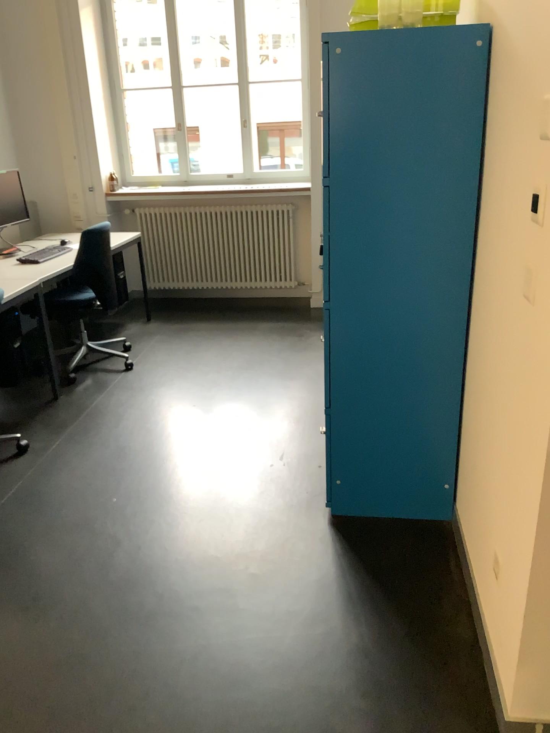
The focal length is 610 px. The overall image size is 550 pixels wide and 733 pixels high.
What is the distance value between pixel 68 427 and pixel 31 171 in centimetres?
253

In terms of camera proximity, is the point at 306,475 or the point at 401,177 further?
the point at 306,475

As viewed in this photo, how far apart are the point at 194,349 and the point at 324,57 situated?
275 centimetres

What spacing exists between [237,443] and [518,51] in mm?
2151

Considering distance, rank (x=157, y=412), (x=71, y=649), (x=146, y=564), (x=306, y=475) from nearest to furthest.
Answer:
1. (x=71, y=649)
2. (x=146, y=564)
3. (x=306, y=475)
4. (x=157, y=412)

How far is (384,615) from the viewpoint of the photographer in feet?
6.45

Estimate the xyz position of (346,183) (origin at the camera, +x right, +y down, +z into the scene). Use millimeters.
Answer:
(239, -576, 2010)

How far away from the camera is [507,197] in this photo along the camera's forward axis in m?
1.59

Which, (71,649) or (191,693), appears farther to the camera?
(71,649)

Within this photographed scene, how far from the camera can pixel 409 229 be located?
204 centimetres

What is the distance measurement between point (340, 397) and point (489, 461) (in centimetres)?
66

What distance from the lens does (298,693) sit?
5.62 ft

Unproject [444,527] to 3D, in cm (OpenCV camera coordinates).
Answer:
(67, 66, 239)

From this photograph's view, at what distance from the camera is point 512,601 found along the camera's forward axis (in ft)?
4.90

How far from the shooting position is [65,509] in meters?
2.59

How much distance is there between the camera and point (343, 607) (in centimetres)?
201

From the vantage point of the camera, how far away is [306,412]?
342cm

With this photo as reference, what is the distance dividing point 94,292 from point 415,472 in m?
3.11

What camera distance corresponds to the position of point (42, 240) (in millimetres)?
4605

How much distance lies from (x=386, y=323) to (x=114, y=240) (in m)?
2.98

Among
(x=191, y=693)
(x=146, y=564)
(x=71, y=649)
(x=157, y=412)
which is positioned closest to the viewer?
(x=191, y=693)

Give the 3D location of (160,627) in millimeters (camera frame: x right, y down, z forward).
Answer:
(-363, 859, 1956)

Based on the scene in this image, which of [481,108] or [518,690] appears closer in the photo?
[518,690]
